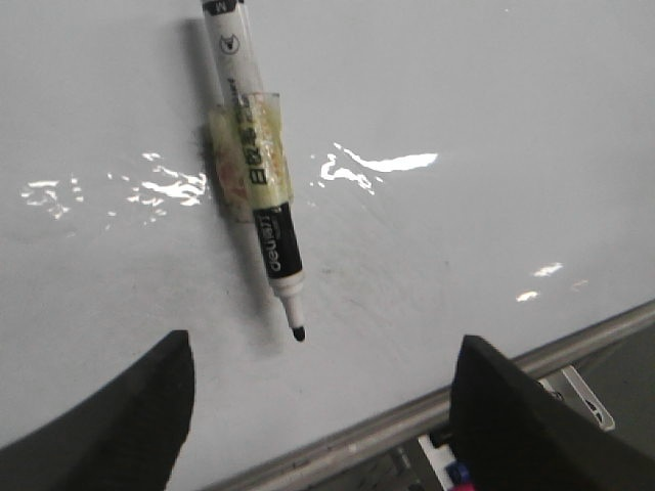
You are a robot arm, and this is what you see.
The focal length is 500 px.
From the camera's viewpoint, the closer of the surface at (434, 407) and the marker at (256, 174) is the marker at (256, 174).
